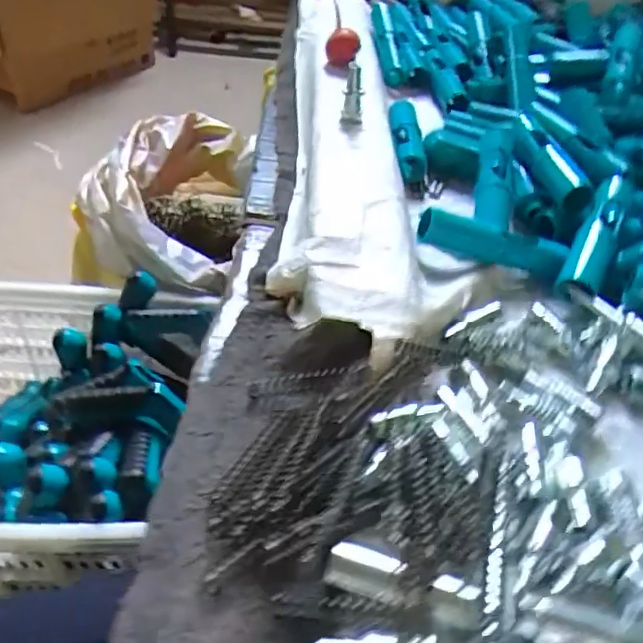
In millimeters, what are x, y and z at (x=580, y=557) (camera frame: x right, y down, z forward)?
(130, 118, 306)

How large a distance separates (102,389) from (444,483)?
503mm

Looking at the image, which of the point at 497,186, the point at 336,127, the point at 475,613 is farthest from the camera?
the point at 336,127

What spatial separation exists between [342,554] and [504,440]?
4.77 inches

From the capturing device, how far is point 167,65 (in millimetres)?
2310

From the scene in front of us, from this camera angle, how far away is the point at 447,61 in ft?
2.487

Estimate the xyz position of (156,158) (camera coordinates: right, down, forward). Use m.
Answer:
(-0.280, -0.277, 1.035)

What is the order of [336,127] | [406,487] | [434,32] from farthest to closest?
[434,32]
[336,127]
[406,487]

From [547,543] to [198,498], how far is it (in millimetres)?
181

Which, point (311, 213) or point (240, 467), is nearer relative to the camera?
point (240, 467)

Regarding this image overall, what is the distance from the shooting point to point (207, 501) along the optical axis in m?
0.321

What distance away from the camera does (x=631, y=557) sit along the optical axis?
0.310 metres

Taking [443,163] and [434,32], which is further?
[434,32]

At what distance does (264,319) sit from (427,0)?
2.376 feet

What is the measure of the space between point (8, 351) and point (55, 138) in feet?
3.346

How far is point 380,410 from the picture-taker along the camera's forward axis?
1.160ft

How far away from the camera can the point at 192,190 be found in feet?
3.845

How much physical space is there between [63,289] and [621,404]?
0.720m

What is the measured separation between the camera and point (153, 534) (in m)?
0.306

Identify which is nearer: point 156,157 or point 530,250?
point 530,250

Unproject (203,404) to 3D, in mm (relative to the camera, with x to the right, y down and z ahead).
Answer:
(-71, 50, 366)

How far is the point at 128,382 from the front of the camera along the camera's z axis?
2.392 feet

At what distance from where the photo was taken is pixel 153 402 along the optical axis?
70.9 cm
